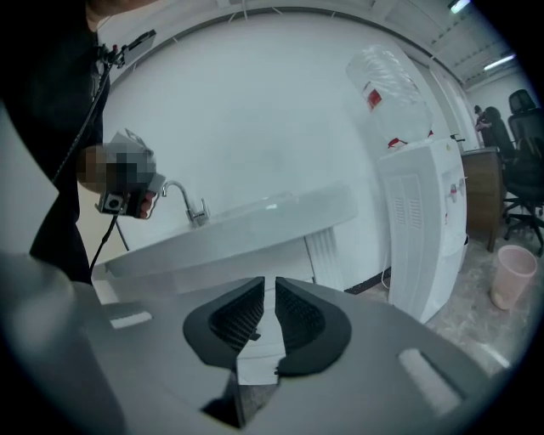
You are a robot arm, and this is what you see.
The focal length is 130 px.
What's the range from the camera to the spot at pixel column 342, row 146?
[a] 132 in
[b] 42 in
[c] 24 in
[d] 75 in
c
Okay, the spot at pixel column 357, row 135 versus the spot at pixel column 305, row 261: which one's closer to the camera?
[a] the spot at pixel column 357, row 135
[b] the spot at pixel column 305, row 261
b
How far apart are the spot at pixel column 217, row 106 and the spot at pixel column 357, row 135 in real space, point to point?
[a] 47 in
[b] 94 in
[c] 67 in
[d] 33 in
d
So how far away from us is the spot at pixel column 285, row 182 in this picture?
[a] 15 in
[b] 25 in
b
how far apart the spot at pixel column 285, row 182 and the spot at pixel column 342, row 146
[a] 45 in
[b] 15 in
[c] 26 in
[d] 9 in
b
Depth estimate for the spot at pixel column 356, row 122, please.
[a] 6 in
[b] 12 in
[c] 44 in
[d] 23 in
d
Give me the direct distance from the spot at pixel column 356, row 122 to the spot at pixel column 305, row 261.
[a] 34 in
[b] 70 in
a
